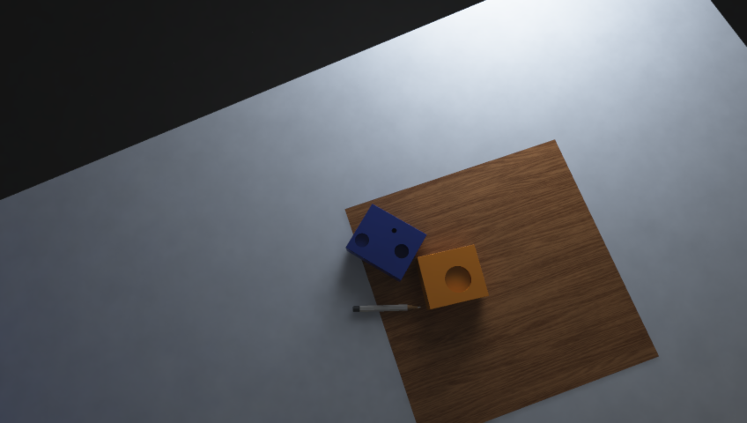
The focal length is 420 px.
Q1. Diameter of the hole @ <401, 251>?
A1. 2.4 centimeters.

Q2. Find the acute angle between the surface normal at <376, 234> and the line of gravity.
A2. 0°.

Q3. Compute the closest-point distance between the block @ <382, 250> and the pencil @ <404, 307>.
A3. 3.7 centimeters.

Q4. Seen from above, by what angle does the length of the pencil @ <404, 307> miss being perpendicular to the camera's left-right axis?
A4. 89°.

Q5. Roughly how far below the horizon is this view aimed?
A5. 76°.

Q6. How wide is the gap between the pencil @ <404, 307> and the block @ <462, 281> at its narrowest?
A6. 1.0 centimeters.

